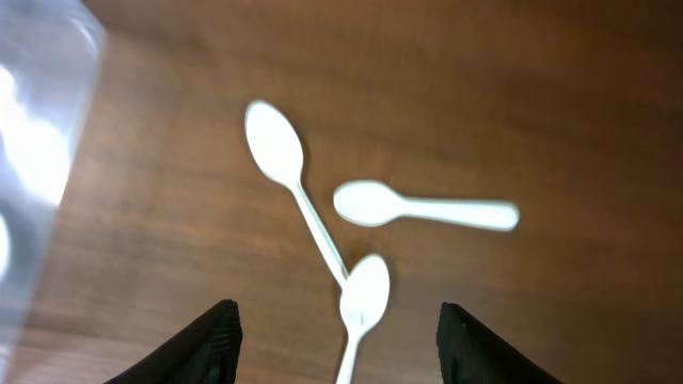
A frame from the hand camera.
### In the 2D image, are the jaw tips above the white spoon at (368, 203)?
no

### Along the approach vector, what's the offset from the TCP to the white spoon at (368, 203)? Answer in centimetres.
about 18.3 cm

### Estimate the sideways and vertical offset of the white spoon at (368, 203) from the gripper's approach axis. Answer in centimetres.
right by 2.4 cm and down by 5.6 cm

